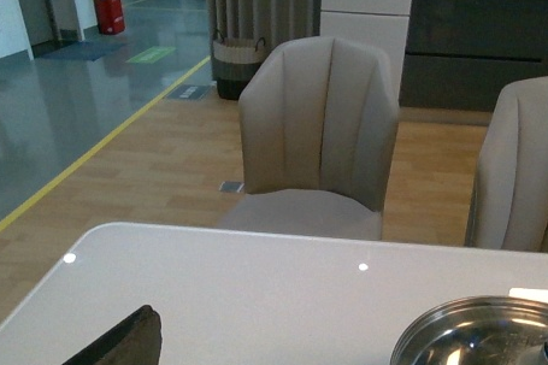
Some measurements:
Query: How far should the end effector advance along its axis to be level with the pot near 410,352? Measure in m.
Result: Approx. 0.210 m.
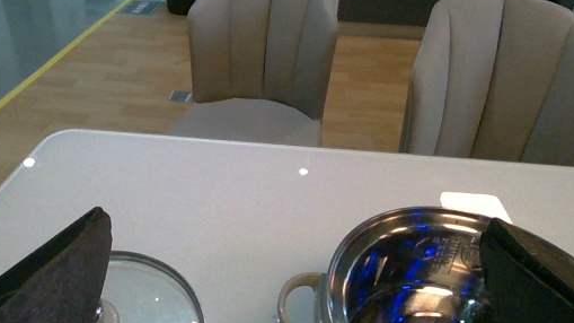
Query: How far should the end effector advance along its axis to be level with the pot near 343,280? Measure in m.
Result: Approx. 0.184 m.
